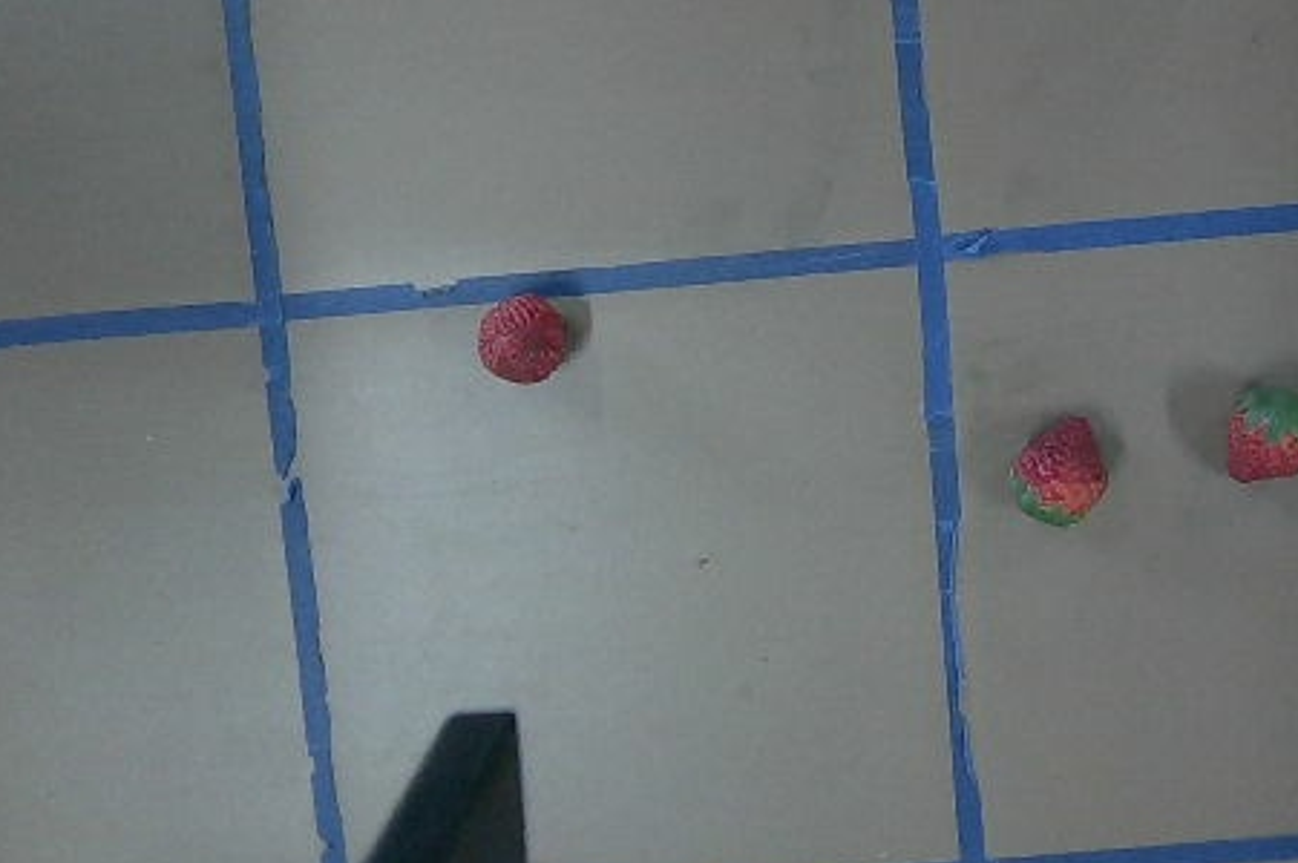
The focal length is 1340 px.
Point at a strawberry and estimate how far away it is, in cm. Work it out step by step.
Position in the image: (1270, 424)
Edges: (1273, 389), (1273, 476)
Apparent size = 476 - 389 = 87 px
Actual size ≈ 3.0 cm
Depth = focal length * actual size / apparent size = 1340 * 3.0 / 87 = 46.2 cm
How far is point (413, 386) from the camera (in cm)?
49.4
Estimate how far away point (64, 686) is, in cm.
50.4
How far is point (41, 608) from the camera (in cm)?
50.1
